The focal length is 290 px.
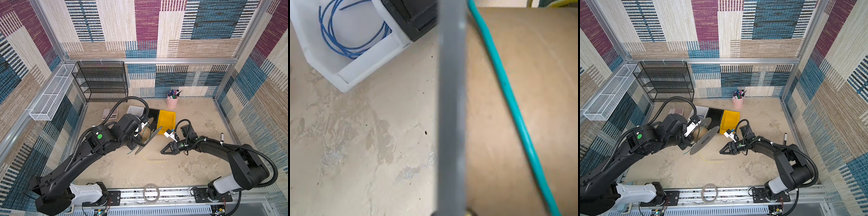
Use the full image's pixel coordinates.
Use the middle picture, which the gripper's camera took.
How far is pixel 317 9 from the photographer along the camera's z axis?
46.2 cm

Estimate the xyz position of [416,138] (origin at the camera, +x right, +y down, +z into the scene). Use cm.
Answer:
(-2.3, 3.6, 42.3)

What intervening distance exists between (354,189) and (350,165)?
0.032 metres

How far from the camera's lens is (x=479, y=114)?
89mm

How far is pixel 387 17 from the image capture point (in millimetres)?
372

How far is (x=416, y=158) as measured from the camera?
422 mm

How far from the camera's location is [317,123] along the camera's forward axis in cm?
47.6

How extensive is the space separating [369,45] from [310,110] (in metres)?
0.134

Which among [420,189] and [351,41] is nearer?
[420,189]

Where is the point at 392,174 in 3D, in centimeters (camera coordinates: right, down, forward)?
(-5.6, 8.3, 43.2)

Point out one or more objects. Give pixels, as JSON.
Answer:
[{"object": "spool", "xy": [545, 103]}]

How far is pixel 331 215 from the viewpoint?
0.459 meters

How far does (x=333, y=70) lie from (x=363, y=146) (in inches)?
4.34

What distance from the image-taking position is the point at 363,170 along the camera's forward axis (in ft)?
1.466

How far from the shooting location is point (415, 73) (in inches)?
16.88

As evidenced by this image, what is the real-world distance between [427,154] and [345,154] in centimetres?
12.7
